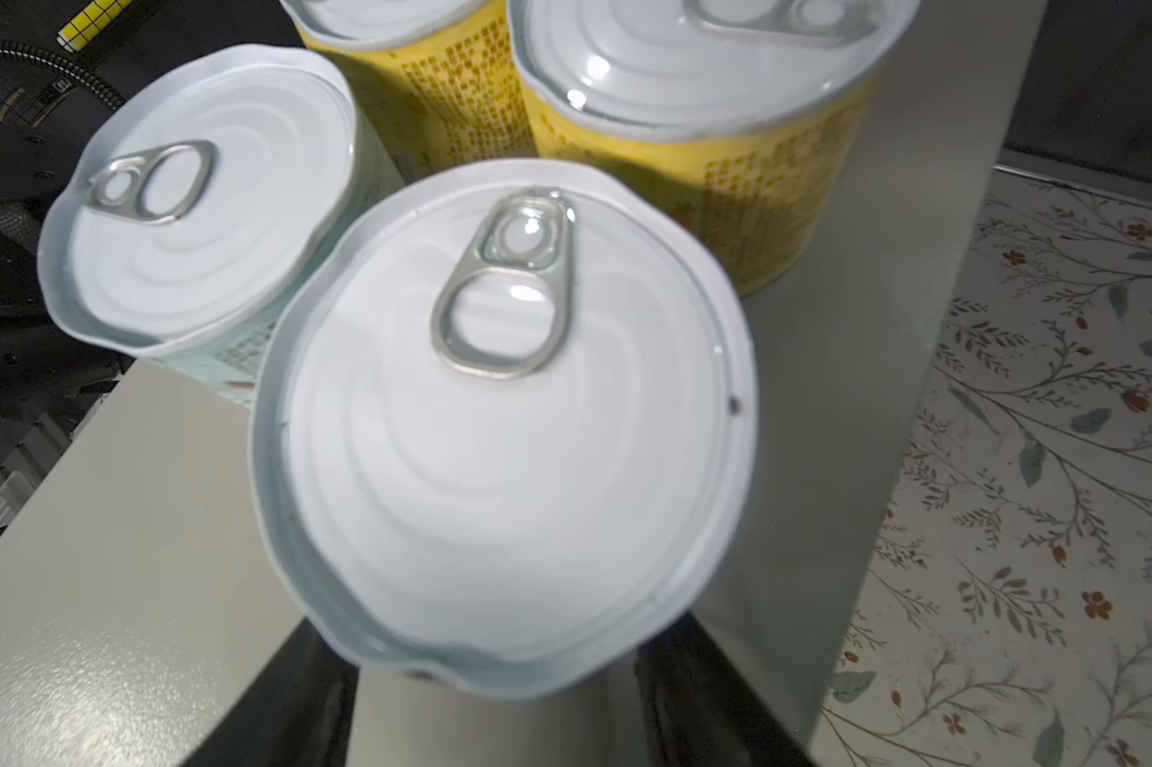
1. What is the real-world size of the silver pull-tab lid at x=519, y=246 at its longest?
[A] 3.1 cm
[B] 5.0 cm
A
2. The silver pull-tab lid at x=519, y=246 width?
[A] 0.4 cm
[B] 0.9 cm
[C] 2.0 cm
C
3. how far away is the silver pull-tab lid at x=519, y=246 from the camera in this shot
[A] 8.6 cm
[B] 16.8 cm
A
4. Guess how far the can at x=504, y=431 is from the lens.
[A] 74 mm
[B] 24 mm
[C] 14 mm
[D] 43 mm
A
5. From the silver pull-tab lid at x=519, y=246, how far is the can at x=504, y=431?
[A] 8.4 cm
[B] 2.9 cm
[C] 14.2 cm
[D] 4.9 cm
B
